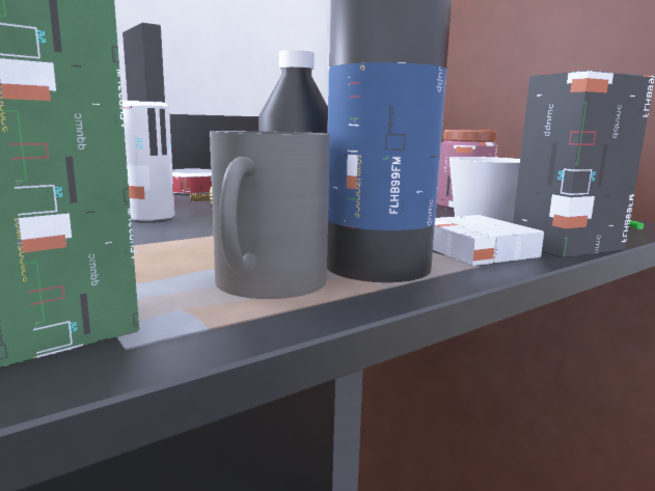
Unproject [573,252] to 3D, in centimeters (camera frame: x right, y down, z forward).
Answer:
(22.9, 0.7, 45.6)

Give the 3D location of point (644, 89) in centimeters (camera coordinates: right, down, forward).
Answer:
(28.7, -14.1, 44.5)

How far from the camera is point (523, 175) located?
0.48 m

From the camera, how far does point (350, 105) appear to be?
34.5cm

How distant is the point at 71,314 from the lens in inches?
9.68

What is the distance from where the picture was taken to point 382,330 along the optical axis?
0.979 ft

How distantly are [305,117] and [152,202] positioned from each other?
0.24 m

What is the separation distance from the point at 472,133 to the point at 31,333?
570 mm

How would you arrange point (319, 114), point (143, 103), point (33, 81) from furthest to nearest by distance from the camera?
point (143, 103), point (319, 114), point (33, 81)

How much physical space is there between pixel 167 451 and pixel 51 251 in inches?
37.26

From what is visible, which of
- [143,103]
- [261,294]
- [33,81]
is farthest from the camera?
[143,103]

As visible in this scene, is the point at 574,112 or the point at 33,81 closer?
the point at 33,81

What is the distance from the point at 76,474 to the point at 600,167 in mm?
1020

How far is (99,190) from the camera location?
24.3 centimetres

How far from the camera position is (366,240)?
1.184ft

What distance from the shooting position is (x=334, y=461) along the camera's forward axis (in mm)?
1520

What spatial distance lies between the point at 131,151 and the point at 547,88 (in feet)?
1.41

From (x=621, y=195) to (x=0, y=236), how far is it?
0.49m

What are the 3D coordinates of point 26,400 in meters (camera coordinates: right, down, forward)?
(-0.127, 0.065, 0.206)

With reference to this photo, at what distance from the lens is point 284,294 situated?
0.33 m

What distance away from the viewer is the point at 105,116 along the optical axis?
0.24m

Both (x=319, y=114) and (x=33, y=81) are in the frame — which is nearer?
(x=33, y=81)

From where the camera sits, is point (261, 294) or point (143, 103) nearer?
point (261, 294)
